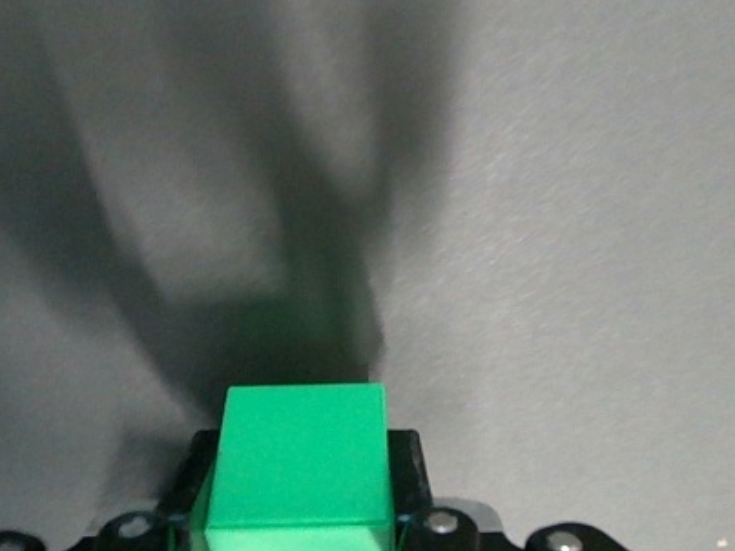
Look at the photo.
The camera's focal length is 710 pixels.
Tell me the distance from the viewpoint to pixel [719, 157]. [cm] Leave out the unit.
14.0
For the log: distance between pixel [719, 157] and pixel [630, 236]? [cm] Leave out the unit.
2.3
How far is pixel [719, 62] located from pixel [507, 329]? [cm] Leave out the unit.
7.0
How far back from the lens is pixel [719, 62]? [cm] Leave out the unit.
12.8
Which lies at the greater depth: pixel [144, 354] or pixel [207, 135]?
pixel [144, 354]
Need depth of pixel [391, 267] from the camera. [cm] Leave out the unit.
15.0
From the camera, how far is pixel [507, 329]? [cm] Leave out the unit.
16.3
